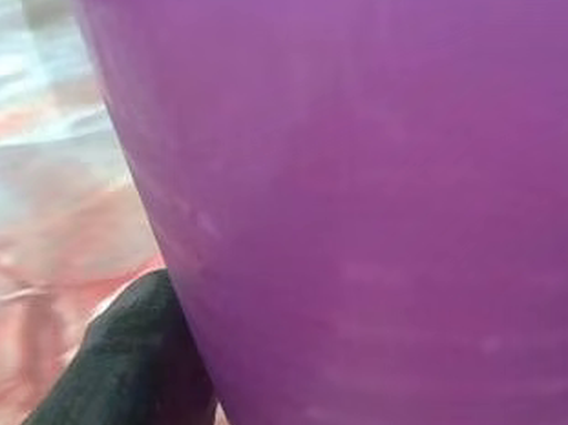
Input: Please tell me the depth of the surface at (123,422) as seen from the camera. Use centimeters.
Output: 6.5 centimeters
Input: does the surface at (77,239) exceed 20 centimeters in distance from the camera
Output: yes
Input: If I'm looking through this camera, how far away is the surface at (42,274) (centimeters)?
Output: 22.1 centimeters
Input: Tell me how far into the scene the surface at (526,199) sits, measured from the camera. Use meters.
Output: 0.053 meters
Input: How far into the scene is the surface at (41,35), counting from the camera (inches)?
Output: 15.9 inches
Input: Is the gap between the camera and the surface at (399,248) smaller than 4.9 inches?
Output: yes
